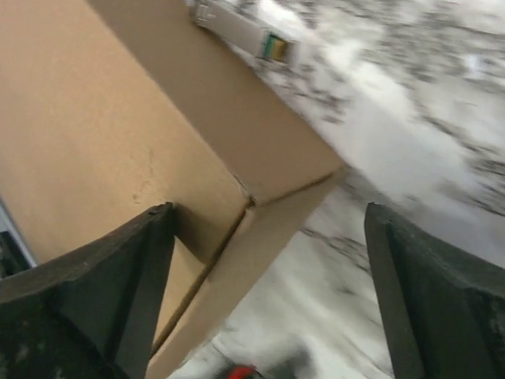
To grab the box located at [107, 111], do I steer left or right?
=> left
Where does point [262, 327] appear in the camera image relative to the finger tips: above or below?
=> below
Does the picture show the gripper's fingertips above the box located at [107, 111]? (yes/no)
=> no
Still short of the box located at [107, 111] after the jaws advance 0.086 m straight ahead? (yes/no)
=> no
